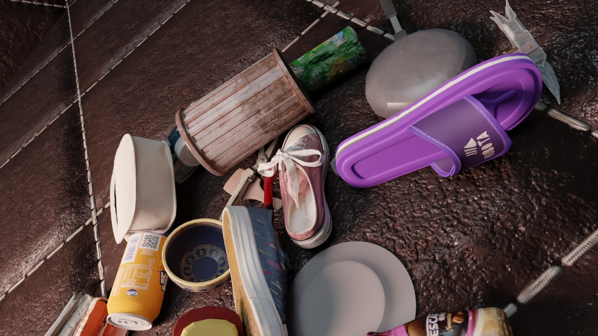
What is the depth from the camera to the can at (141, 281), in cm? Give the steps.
Opposite edges: (153, 232), (128, 330)
True span parallel to the image plane ≈ 16.3 cm
Span in the image = √((153 − 128)² + (330 − 232)²) = 101 px
Focal length ≈ 430 px
Distance = focal length × true span / span in the image = 430 × 16.3 / 101 = 69.4 cm
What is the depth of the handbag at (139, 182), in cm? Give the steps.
Opposite edges: (129, 134), (137, 232)
True span parallel to the image plane ≈ 18.5 cm
Span in the image = √((137 − 129)² + (232 − 134)²) = 98 px
Distance = focal length × true span / span in the image = 430 × 18.5 / 98 = 81.2 cm
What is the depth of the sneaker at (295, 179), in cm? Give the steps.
Opposite edges: (284, 138), (330, 233)
True span parallel to the image plane ≈ 15.7 cm
Span in the image = √((330 − 284)² + (233 − 138)²) = 106 px
Distance = focal length × true span / span in the image = 430 × 15.7 / 106 = 63.7 cm
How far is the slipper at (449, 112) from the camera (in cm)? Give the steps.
Opposite edges: (346, 182), (540, 72)
True span parallel to the image plane ≈ 27.4 cm
Span in the image = √((540 − 346)² + (182 − 72)²) = 223 px
Distance = focal length × true span / span in the image = 430 × 27.4 / 223 = 52.8 cm
